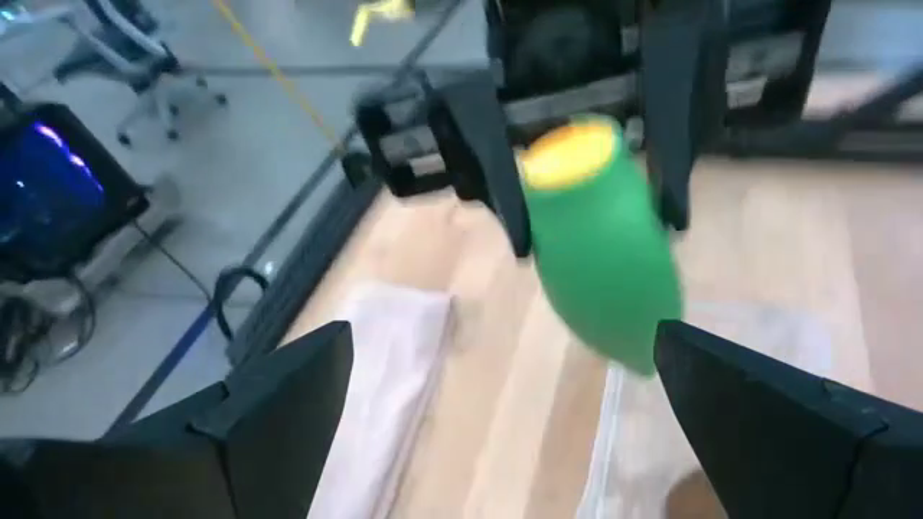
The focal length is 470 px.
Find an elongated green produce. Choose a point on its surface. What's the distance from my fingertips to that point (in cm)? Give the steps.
Where the fingertips would meet: at (508, 345), depth ≈ 11.0 cm
Elongated green produce: at (603, 258), depth ≈ 13.2 cm
Ahead = object depth − fingertip depth = 13.2 − 11.0 = 2.2 cm
Right of the fingertips ≈ 2.9 cm
Down from the fingertips ≈ -2.1 cm
Distance = √(ahead² + right² + down²) = √(2.2² + 2.9² + (-2.1)²) = 4.2 cm
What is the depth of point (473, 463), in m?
0.388
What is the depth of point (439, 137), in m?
0.196
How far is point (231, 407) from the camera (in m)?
0.066
